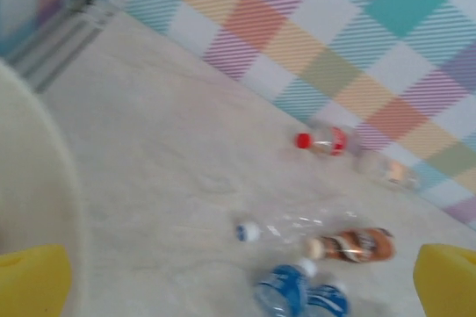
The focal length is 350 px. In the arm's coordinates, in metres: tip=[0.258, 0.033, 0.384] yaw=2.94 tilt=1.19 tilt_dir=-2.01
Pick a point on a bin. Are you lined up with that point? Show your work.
Bin: at (16, 184)
Where the gripper would land if lowered straight down: below the image
Gap right in the image ≈ -0.072 m
Gap up in the image ≈ 0.075 m
Image right, in the arm's axes = (cos(yaw), sin(yaw)) = (cos(2.94), sin(2.94)) = (-0.980, 0.200)
Image up, in the arm's axes = (-sin(yaw), cos(yaw)) = (-0.200, -0.980)
Move = gap right × image right + gap up × image up = -0.072 × (-0.980, 0.200) + 0.075 × (-0.200, -0.980) = (0.056, -0.088) m
Target = tip + move = (0.258, 0.033) + (0.056, -0.088) = (0.314, -0.055) m
Distance to move = √(0.056² + (-0.088)²) = 0.104 m
Lined up (within 0.02 m)? 0.104 ≥ 0.02, so no
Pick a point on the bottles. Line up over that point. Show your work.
Bottles: at (287, 293)
Where the gripper would land if lowered straight down: below the image
Gap right in the image ≈ 0.248 m
Gap up in the image ≈ 0.079 m
Image right, in the arm's axes = (cos(yaw), sin(yaw)) = (cos(2.94), sin(2.94)) = (-0.980, 0.200)
Image up, in the arm's axes = (-sin(yaw), cos(yaw)) = (-0.200, -0.980)
Move = gap right × image right + gap up × image up = 0.248 × (-0.980, 0.200) + 0.079 × (-0.200, -0.980) = (-0.259, -0.028) m
Target = tip + move = (0.258, 0.033) + (-0.259, -0.028) = (-0.001, 0.005) m
Distance to move = √((-0.259)² + (-0.028)²) = 0.261 m
Lined up before the move (within 0.02 m)? 0.261 ≥ 0.02, so no
